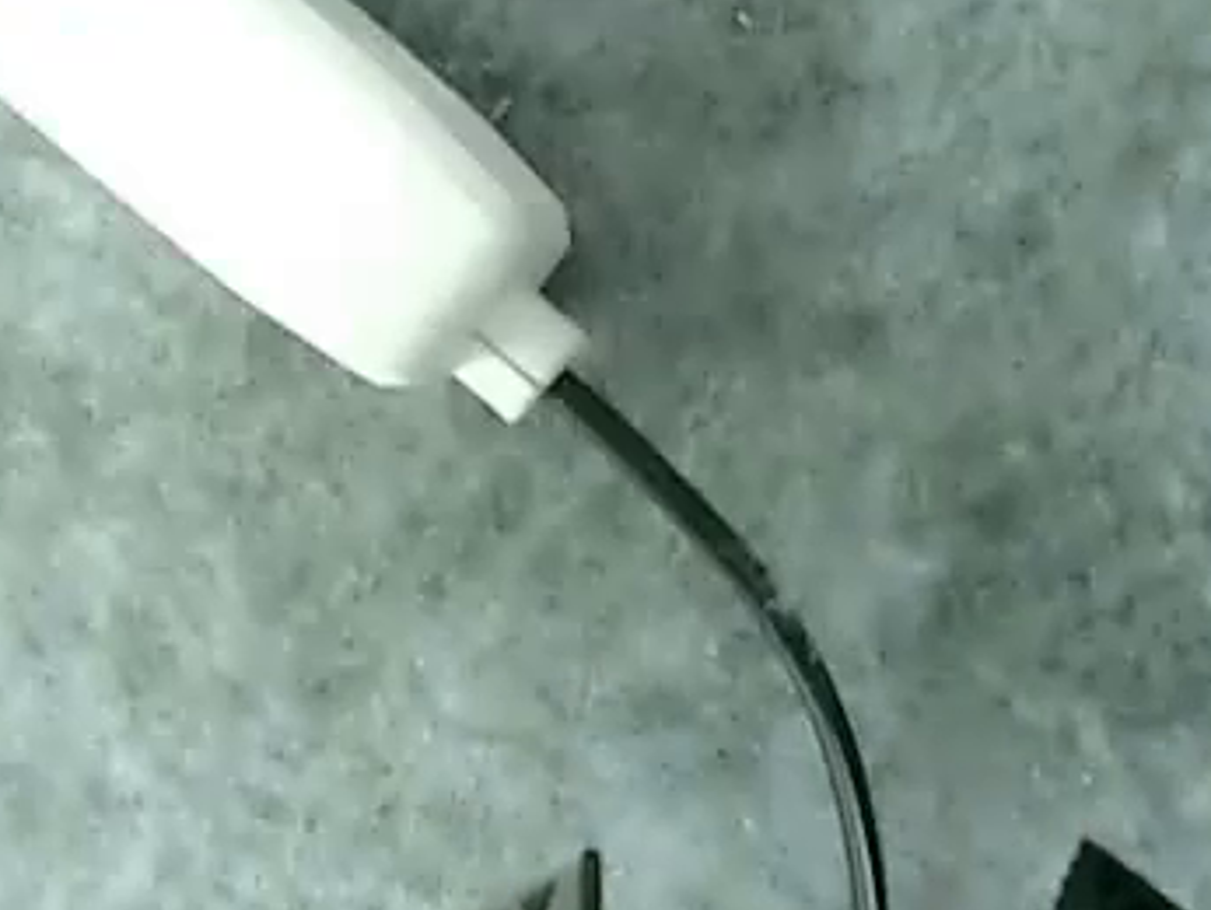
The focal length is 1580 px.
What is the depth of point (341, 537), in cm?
15.8
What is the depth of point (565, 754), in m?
0.158
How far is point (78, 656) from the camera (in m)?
0.166
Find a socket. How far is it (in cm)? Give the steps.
Pixel: (229, 96)
Endpoints: (163, 234), (355, 6)
Size in pixels = √((355 - 163)² + (234 - 6)²) = 298 px
Actual size ≈ 2.5 cm
Distance = focal length × actual size / size in pixels = 1580 × 2.5 / 298 = 13.3 cm
